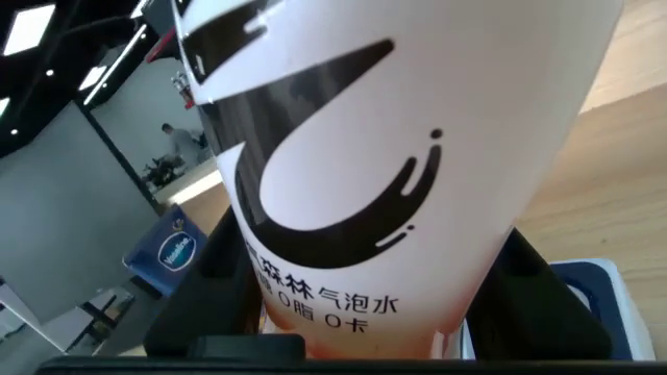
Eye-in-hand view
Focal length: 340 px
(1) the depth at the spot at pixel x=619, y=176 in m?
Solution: 0.316m
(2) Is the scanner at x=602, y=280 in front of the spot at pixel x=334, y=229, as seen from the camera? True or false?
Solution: false
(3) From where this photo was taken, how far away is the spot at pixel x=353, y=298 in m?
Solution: 0.068m
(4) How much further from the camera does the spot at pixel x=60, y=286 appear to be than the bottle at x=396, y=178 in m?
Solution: 0.690m
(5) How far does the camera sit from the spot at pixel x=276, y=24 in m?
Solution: 0.045m
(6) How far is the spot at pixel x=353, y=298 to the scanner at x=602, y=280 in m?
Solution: 0.177m
